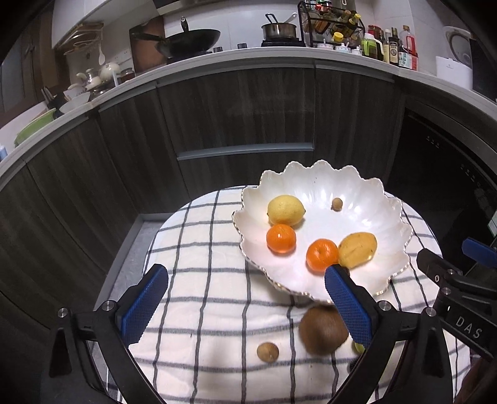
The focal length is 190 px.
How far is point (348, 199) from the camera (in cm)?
34.2
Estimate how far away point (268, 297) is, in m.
0.248
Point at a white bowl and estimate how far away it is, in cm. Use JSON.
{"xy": [368, 209], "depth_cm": 31.0}
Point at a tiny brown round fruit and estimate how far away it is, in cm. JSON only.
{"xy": [268, 352], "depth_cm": 17.3}
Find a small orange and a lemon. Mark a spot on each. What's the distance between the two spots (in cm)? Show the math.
Small orange: at (280, 237), depth ≈ 27.4 cm
Lemon: at (285, 209), depth ≈ 29.6 cm
Difference in the image plane ≈ 4.3 cm
Depth difference = 29.6 - 27.4 = 2.2 cm
Straight-line distance = sqrt(difference in the image plane^2 + depth difference^2) = sqrt(4.3^2 + 2.2^2) = 4.8 cm
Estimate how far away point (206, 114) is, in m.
0.657
